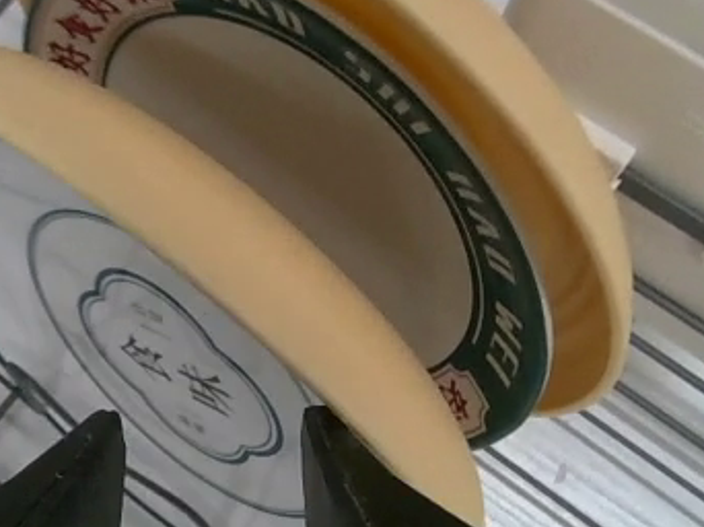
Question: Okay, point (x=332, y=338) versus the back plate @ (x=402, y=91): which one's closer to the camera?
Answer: Point (x=332, y=338)

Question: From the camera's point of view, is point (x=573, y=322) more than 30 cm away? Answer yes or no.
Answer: No

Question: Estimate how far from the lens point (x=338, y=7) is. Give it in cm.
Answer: About 16.0 cm

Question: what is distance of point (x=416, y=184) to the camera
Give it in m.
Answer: About 0.198 m

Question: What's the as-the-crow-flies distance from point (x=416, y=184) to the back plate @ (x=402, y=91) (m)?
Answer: About 0.034 m

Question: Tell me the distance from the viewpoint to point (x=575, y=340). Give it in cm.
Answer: About 19.0 cm

